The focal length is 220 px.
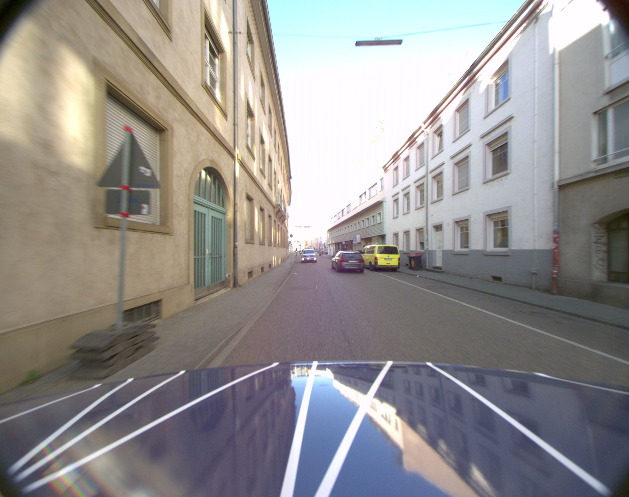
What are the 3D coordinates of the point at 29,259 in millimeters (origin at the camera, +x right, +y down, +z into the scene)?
(-3184, 89, 2456)

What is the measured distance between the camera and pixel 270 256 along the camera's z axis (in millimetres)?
16081

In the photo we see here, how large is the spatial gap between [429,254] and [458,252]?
2546 millimetres

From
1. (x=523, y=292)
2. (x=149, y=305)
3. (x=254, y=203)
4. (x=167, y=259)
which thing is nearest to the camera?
(x=149, y=305)

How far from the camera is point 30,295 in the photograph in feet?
8.07

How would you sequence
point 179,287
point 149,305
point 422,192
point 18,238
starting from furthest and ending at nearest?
point 422,192, point 179,287, point 149,305, point 18,238

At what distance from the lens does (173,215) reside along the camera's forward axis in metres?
4.94

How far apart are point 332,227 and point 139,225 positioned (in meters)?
46.8

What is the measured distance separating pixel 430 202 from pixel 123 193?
15267 mm

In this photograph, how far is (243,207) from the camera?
9343mm

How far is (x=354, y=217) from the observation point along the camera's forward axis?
110 feet

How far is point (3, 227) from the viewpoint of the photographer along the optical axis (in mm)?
2250

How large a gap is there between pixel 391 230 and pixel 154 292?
20056 mm

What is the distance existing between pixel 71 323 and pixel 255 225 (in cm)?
888

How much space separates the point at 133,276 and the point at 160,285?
852 millimetres

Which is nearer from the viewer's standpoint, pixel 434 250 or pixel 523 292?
pixel 523 292

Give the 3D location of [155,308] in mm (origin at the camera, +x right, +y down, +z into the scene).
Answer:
(-3161, 1133, 4353)

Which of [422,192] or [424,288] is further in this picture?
[422,192]

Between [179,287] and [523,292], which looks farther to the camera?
[523,292]

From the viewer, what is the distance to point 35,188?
251cm

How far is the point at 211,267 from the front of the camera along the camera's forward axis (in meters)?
7.15

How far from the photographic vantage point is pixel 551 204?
276 inches

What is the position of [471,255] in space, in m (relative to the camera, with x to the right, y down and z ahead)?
(7.50, 0.20, 10.60)
